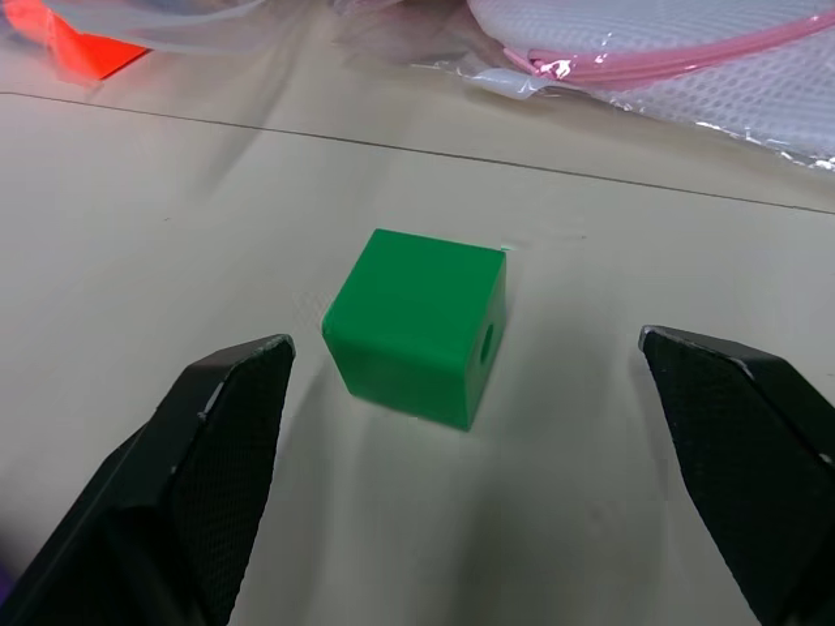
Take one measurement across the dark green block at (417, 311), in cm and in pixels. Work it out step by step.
Physical size ≈ 3.8 cm
Edges: (389, 407), (440, 238)
Size in the image = √((440 − 389)² + (407 − 238)²) = 177 px
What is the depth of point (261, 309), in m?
0.139
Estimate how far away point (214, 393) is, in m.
0.068
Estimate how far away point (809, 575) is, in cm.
6.0
